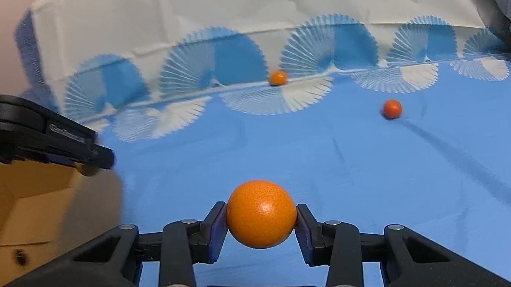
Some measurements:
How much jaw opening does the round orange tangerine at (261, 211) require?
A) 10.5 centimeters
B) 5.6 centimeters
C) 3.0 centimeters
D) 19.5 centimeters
C

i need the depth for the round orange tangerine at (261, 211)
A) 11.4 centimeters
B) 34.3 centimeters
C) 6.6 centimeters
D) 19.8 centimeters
A

